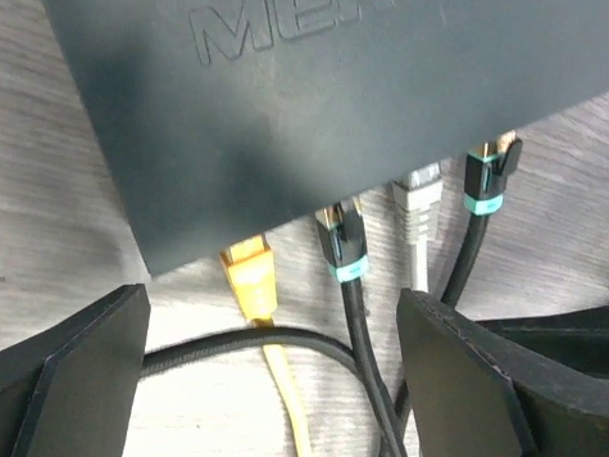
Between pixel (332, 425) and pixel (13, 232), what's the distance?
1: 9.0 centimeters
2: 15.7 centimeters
2

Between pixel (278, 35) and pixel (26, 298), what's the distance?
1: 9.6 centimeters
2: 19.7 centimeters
1

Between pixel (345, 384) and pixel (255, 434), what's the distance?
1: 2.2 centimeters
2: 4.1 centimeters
2

